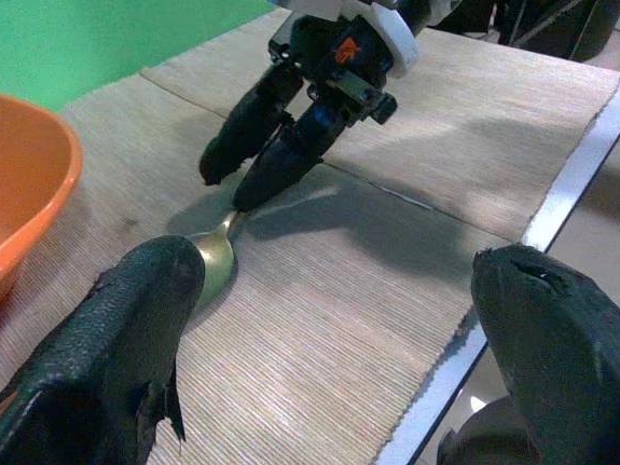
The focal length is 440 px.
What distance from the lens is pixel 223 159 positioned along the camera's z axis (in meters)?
0.26

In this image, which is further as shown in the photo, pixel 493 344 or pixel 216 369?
pixel 216 369

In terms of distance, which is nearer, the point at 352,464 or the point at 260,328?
the point at 352,464

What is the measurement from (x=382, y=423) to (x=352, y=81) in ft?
0.50

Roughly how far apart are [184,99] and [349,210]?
0.581ft

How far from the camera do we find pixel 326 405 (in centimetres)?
18.0

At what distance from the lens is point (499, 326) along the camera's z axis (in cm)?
9.1

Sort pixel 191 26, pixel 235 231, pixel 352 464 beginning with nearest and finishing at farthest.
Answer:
1. pixel 352 464
2. pixel 235 231
3. pixel 191 26

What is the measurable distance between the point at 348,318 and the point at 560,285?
13.5 cm

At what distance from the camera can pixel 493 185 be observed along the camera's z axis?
0.26m

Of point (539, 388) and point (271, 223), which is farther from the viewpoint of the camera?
point (271, 223)

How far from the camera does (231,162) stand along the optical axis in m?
0.26

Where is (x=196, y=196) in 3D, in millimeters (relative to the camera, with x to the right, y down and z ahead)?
(-69, -22, 267)

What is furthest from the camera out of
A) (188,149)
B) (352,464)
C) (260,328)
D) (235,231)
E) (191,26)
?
(191,26)

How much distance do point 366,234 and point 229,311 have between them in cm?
8.3

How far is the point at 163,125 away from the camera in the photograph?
0.32 meters

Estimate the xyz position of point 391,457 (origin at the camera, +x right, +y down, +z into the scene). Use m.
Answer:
(0.031, 0.084, 0.167)

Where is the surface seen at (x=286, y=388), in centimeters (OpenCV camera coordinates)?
(-1.0, 6.5, 18.5)

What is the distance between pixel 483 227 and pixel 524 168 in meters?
0.06

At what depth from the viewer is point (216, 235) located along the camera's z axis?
233 millimetres

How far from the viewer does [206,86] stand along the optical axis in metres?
0.35

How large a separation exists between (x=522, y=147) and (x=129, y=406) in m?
0.28

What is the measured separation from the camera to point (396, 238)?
0.24 m
